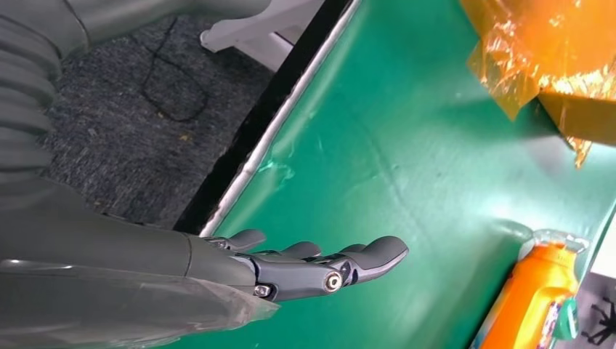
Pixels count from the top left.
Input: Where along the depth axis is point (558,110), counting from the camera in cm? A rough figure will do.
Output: 45
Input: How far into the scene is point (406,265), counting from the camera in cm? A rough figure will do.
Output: 27
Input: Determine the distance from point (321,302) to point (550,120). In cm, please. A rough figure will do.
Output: 47
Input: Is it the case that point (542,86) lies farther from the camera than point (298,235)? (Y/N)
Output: Y.
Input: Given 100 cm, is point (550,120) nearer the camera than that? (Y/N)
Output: Y.
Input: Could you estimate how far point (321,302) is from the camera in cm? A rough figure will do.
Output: 21
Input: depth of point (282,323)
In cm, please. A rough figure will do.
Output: 20
